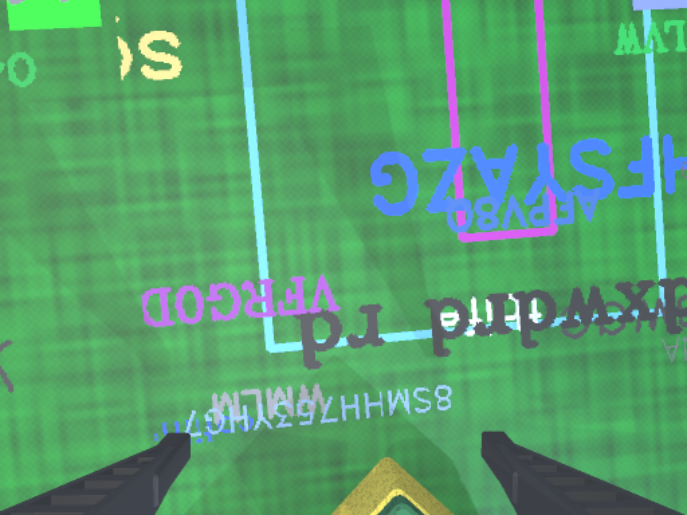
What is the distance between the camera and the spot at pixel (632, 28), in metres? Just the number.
0.146
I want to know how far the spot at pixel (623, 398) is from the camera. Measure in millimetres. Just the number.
149
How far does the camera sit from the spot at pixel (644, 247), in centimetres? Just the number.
14.8
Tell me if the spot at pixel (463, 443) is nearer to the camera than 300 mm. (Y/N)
Y
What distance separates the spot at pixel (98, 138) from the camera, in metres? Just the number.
0.135
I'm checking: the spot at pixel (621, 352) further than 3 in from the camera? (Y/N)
Y
